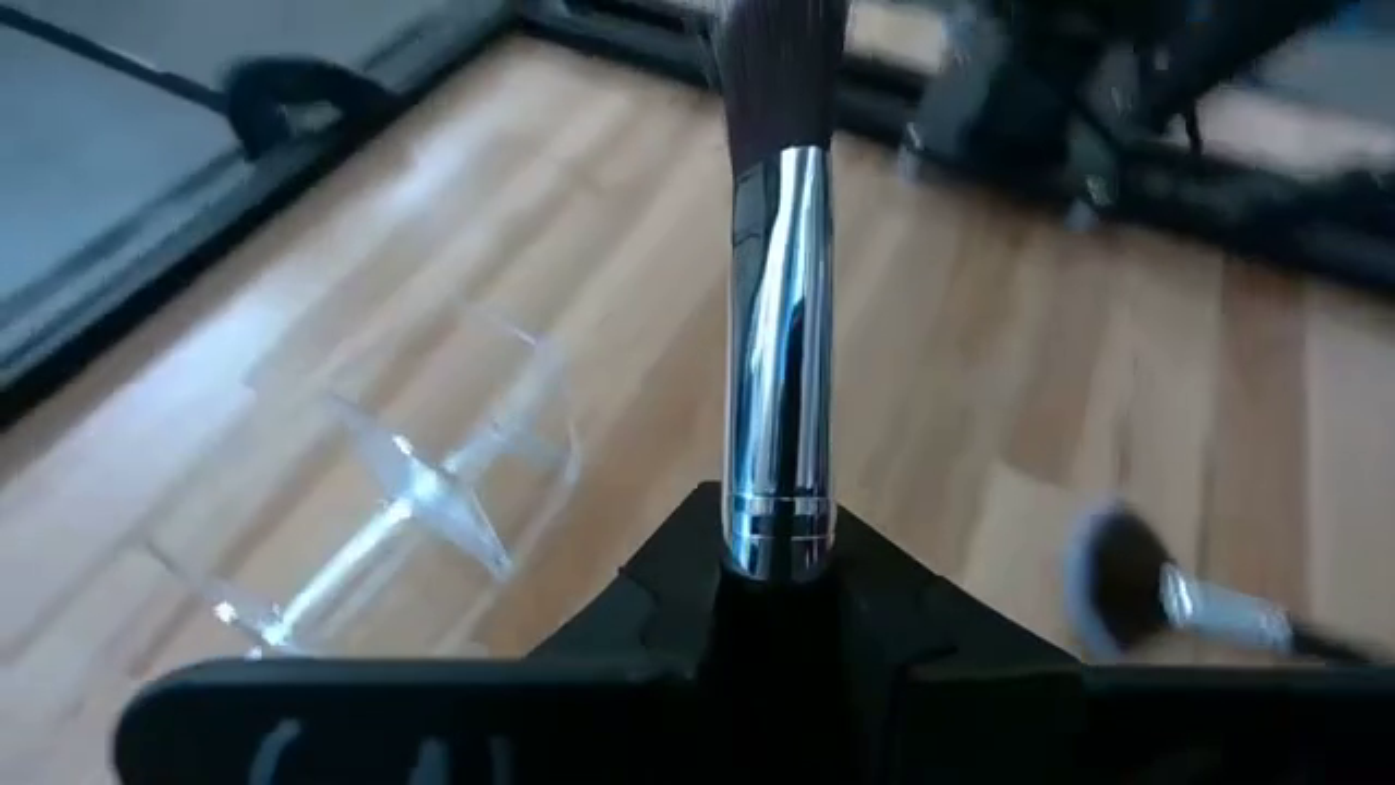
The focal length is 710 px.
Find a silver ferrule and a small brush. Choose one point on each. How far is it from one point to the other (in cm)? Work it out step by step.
Silver ferrule: pixel (777, 511), depth ≈ 7.6 cm
Small brush: pixel (1136, 598), depth ≈ 27.4 cm
Difference across the image ≈ 17.5 cm
Depth difference = 27.4 − 7.6 = 19.8 cm
Straight-line distance = √(difference across the image² + depth difference²) = √(17.5² + 19.8²) = 26.4 cm
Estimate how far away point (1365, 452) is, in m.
0.33
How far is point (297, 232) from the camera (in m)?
0.39
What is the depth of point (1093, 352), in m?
0.36
